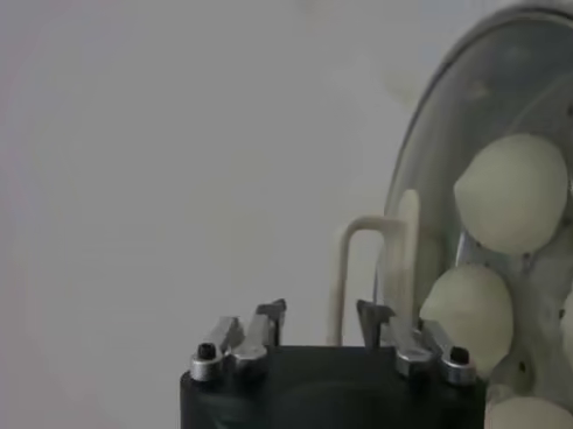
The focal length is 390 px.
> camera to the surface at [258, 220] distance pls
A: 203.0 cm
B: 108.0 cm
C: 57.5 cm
C
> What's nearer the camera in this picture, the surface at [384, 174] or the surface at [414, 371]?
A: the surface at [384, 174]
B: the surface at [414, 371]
B
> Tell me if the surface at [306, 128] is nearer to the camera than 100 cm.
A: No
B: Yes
B
